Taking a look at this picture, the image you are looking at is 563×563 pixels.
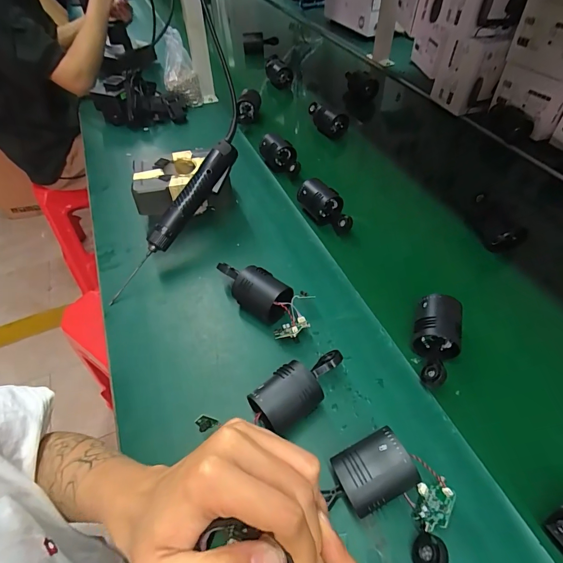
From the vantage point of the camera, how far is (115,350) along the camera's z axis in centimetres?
46.7

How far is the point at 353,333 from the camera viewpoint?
47.0cm

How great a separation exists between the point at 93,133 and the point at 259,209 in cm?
54.3

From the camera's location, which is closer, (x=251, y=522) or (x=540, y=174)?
(x=251, y=522)

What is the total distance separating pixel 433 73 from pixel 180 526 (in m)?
1.149

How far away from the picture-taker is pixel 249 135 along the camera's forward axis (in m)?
0.911

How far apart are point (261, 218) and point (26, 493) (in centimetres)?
48.7

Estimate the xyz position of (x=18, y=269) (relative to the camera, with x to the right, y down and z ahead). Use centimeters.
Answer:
(-125.1, -5.6, 169.0)

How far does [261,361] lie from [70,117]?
1.005 m

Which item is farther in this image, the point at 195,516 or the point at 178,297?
the point at 178,297

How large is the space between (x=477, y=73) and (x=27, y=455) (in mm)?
1023

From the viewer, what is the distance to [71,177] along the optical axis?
3.763ft

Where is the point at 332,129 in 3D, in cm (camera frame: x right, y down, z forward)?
(11.8, -35.2, 82.3)

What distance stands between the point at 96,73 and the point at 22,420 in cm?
114.8

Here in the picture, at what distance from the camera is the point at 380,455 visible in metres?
0.321

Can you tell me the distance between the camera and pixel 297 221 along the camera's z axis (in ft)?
1.985

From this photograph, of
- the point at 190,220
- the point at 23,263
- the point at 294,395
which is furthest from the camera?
the point at 23,263

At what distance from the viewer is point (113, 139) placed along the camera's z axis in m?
0.857

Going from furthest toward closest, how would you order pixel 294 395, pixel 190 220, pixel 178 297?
pixel 190 220 → pixel 178 297 → pixel 294 395

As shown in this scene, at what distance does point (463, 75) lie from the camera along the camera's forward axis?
0.830m

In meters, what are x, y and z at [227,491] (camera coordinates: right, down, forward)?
(-0.024, 0.093, 0.158)

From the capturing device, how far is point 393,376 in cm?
43.1

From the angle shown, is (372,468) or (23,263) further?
(23,263)
